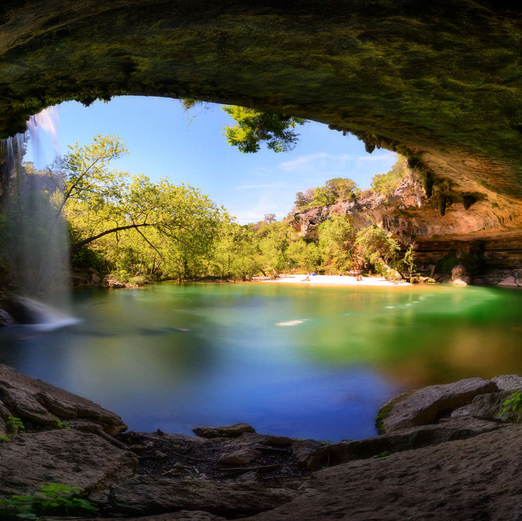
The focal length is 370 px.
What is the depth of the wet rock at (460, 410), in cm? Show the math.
Opposite edges: (450, 416), (470, 408)
True span ≈ 24.7 cm
Span in pixels = √((470 - 450)² + (416 - 408)²) = 22 px
Depth = focal length · true span / span in pixels = 370 · 24.7 / 22 = 415.4 cm
